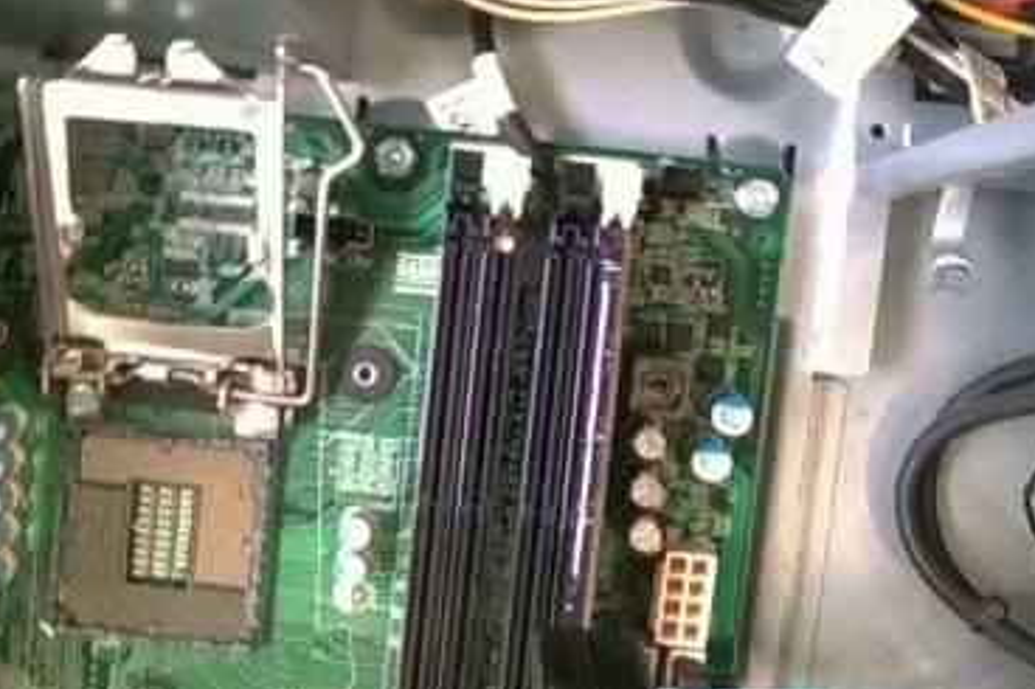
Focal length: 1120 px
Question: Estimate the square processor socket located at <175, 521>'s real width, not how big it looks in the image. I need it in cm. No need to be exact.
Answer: 4

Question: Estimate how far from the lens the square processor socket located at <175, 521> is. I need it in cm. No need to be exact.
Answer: 22

